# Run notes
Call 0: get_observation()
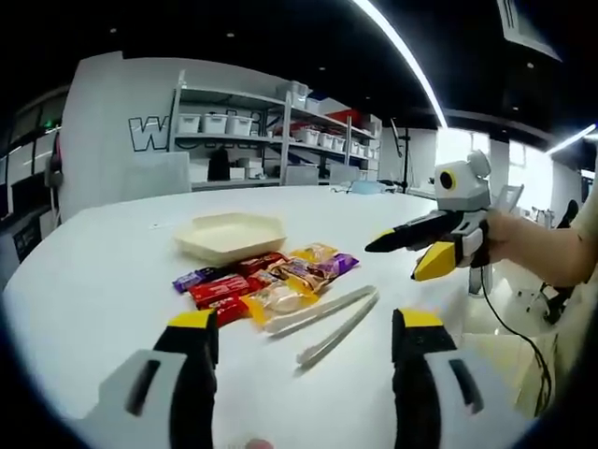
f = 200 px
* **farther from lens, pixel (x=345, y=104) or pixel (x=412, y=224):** pixel (x=345, y=104)
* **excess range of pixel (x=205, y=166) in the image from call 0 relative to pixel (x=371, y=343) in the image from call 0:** 1.94 m
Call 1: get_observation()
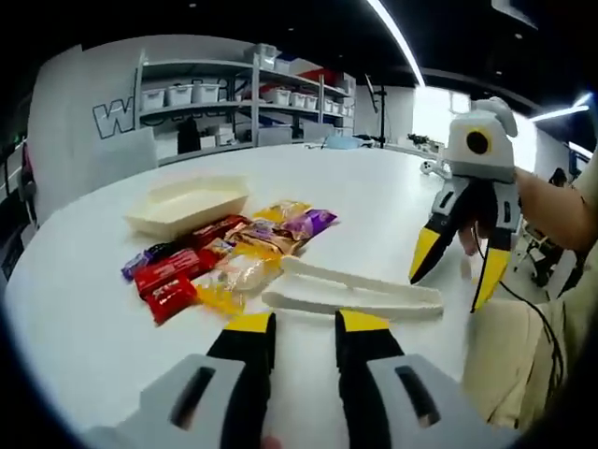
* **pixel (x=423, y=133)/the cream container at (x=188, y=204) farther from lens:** pixel (x=423, y=133)
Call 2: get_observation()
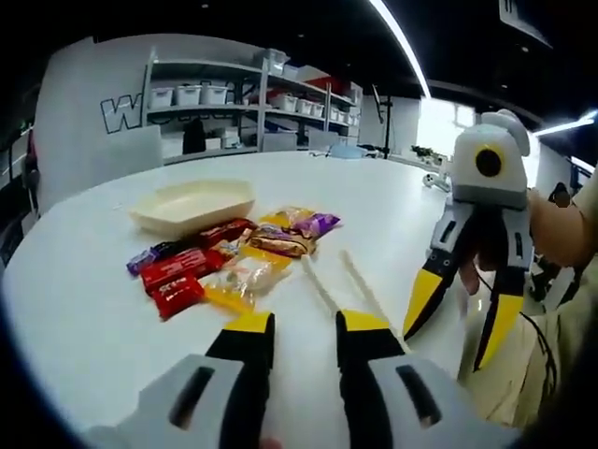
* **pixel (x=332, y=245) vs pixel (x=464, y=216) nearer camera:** pixel (x=464, y=216)
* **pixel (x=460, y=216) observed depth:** 0.13 m
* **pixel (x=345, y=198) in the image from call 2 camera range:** 0.41 m
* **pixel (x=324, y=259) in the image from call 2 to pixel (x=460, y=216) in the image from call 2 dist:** 0.14 m
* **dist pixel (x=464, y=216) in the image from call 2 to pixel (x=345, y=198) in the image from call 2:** 0.29 m
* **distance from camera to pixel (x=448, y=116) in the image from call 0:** 3.20 m
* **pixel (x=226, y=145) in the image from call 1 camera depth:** 2.14 m
